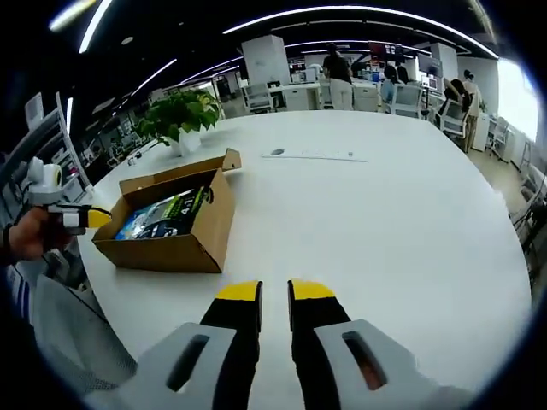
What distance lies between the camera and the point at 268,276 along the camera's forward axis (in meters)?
0.229

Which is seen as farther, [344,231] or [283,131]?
[283,131]

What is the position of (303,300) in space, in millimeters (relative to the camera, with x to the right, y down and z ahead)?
(16, 52, 85)

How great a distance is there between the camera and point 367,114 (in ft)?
2.466

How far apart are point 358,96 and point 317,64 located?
11.869 ft

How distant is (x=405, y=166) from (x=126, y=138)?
648.6cm

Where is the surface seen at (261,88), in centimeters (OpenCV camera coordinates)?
(-23.3, -211.7, 288.0)

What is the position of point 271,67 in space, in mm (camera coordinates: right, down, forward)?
(-92, -3951, 4244)

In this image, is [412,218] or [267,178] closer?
[412,218]

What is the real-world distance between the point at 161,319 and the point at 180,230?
0.479 feet

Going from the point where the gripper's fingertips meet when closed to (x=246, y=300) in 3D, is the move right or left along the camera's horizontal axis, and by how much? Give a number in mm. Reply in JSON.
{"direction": "left", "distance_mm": 25}

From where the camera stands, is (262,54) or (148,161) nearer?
(148,161)

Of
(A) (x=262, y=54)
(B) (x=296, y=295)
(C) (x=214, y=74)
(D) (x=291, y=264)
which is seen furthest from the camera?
(C) (x=214, y=74)

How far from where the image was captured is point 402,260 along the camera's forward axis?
0.197 metres

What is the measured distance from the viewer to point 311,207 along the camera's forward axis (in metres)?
0.317

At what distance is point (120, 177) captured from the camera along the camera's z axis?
32.52 inches

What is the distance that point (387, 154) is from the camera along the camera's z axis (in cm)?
42.0

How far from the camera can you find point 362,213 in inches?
11.07

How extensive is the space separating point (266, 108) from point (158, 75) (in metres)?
4.654

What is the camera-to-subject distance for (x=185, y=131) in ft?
1.952

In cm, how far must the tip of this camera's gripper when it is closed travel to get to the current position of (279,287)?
10.2

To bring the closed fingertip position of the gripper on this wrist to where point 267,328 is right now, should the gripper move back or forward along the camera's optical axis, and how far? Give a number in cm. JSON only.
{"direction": "forward", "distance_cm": 4.5}

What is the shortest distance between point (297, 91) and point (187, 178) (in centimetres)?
297.9

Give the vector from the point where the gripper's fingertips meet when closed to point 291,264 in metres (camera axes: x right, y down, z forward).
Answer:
(0.012, 0.031, 0.110)

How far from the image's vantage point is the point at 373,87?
2024 millimetres

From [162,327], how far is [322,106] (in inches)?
124.93

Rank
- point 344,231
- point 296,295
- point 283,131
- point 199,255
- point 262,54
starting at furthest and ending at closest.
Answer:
point 262,54 → point 283,131 → point 344,231 → point 199,255 → point 296,295
